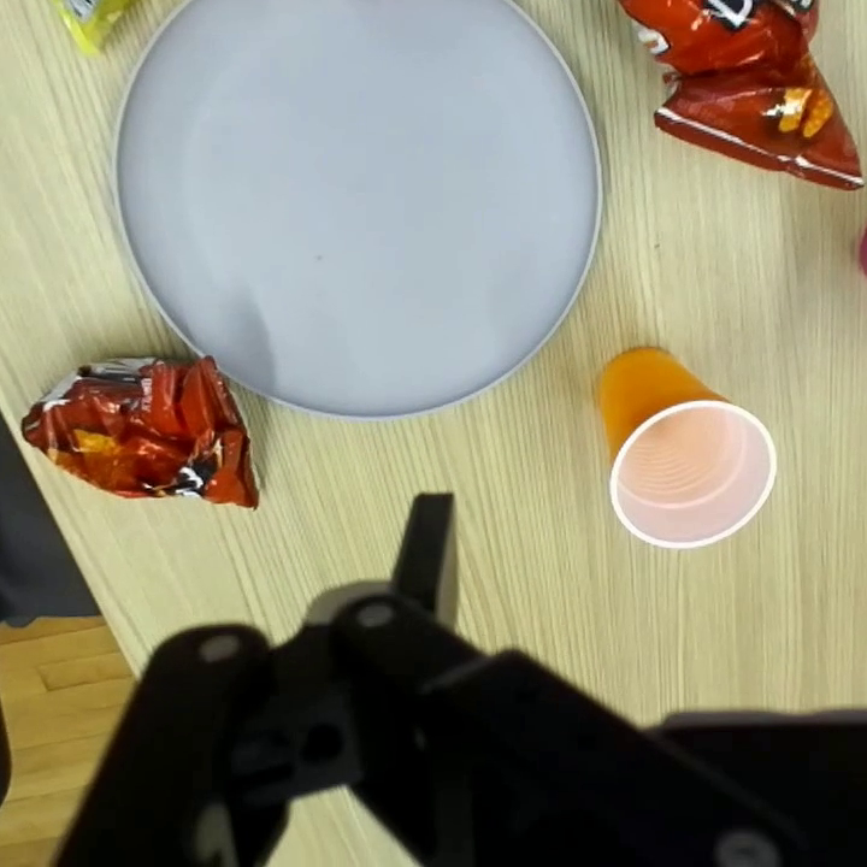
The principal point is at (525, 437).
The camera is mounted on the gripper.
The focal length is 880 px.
Using a camera-centered coordinate system with x right, y up, z backward, where is the orange cup, in inches?
(4.3, -0.4, -22.5)
